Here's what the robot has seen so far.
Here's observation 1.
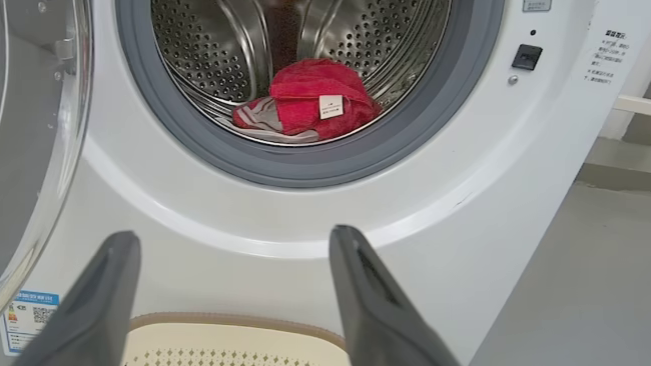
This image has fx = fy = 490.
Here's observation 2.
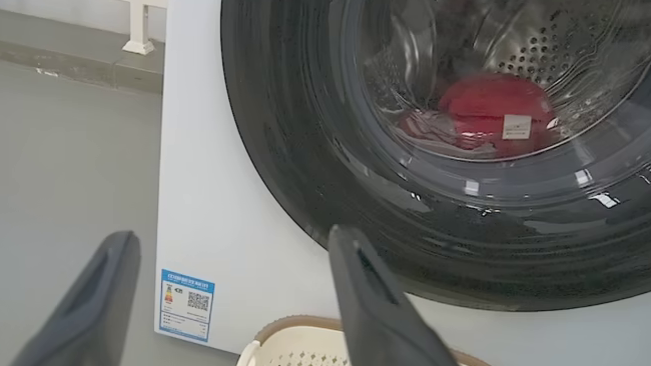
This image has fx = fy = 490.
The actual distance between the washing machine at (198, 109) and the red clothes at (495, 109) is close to 29 centimeters.
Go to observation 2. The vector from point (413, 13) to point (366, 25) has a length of 5 centimeters.
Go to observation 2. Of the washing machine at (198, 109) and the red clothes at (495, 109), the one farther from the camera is the red clothes.
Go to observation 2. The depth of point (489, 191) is 47 centimeters.
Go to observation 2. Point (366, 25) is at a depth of 41 centimeters.
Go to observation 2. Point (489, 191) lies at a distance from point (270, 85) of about 23 centimeters.
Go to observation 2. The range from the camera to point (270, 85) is 38 centimeters.
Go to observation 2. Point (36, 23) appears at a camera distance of 112 centimeters.
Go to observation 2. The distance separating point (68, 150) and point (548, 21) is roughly 83 centimeters.
